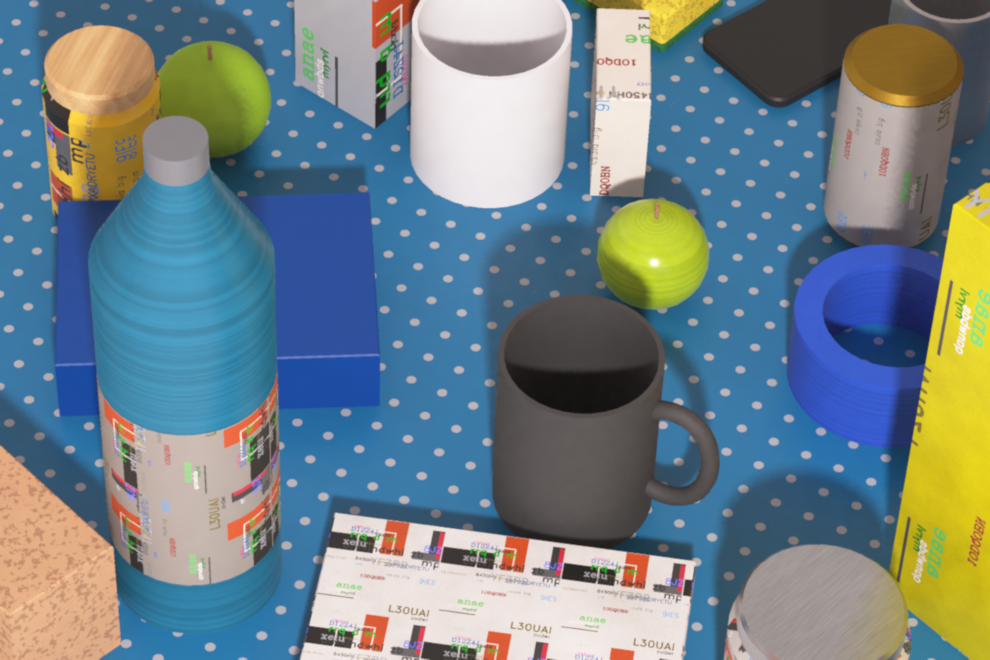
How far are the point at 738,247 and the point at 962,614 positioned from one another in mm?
303

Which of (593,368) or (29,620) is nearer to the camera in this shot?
(29,620)

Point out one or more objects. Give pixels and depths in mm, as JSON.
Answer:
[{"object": "box", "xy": [620, 103], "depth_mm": 1992}, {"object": "bottle", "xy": [188, 390], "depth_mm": 1687}]

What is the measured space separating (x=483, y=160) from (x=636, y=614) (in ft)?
1.06

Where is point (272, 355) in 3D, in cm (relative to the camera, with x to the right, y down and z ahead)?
(-10.7, 1.2, 171.7)

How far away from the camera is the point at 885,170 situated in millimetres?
1971

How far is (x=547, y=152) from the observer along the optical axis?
202.7 cm

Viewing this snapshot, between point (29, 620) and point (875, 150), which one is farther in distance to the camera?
point (875, 150)

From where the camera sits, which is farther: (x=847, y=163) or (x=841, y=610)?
(x=847, y=163)

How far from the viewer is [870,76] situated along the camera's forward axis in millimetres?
1944

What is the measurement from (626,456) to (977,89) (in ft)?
1.24

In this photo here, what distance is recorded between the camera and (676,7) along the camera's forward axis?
6.941ft

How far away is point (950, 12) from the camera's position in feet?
6.85

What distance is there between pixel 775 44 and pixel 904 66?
188 mm

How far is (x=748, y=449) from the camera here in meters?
1.92

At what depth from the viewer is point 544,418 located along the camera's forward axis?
70.63 inches

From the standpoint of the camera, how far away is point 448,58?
2.06m

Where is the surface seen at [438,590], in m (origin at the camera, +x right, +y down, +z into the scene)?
(-0.029, 0.133, 1.818)
